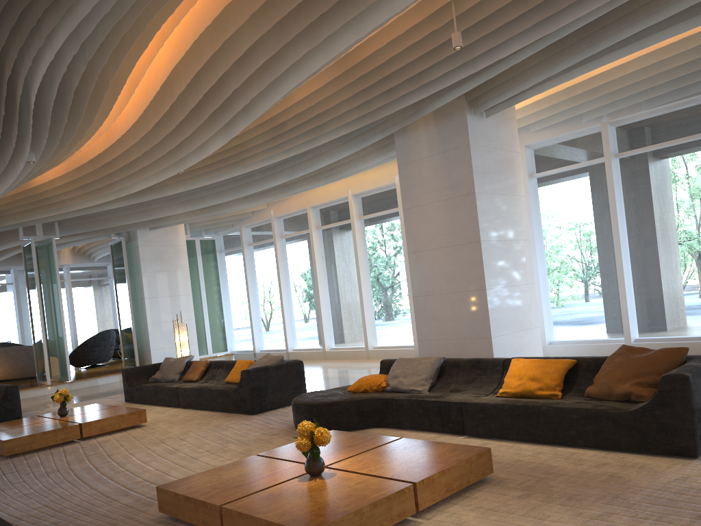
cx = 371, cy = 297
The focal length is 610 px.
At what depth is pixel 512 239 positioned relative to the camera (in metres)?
8.33

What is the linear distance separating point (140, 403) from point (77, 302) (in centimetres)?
1278

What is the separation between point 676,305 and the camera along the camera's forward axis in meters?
8.72

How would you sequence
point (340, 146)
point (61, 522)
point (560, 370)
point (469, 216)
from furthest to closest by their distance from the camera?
point (340, 146) → point (469, 216) → point (560, 370) → point (61, 522)

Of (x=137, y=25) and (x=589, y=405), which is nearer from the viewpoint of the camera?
(x=589, y=405)

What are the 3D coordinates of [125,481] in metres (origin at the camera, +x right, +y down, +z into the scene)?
(-2.07, 1.54, 5.10)

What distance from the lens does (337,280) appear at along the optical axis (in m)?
13.6

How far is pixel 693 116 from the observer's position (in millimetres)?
8369

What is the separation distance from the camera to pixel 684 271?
28.2 ft

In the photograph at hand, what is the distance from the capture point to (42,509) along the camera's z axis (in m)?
4.59

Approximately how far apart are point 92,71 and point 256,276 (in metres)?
9.86

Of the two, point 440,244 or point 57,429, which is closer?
point 57,429

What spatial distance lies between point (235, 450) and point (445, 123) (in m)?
4.92

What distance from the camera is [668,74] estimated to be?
785cm

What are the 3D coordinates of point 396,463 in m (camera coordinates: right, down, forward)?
(0.16, 1.08, 3.97)

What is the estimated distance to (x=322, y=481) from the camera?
3750 mm

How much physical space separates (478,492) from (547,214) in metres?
7.01

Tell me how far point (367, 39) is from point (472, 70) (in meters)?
1.19

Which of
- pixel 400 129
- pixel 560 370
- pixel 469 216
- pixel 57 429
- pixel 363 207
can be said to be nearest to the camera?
pixel 560 370

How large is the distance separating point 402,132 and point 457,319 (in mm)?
2739

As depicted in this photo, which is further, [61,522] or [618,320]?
[618,320]

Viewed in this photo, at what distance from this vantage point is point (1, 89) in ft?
20.4

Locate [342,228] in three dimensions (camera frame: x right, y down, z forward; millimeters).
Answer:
(-638, -1537, 13405)
